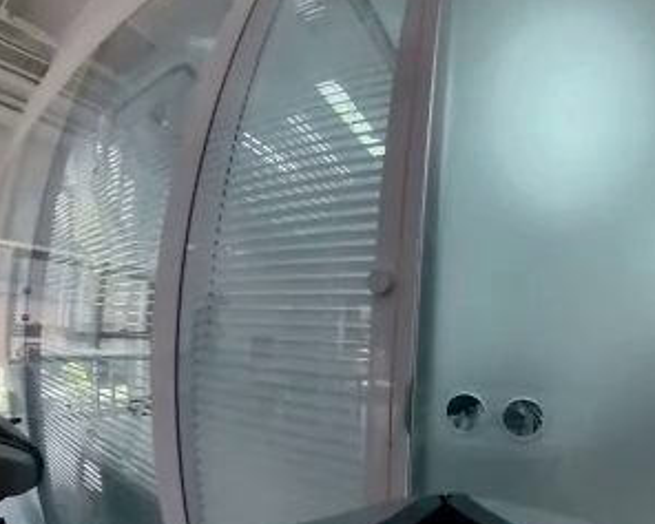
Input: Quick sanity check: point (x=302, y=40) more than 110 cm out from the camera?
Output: No.
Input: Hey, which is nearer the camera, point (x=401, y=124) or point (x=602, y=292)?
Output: Point (x=602, y=292).
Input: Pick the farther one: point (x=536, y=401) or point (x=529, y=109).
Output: Point (x=529, y=109).
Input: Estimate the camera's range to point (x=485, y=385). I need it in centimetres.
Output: 29.8 cm.
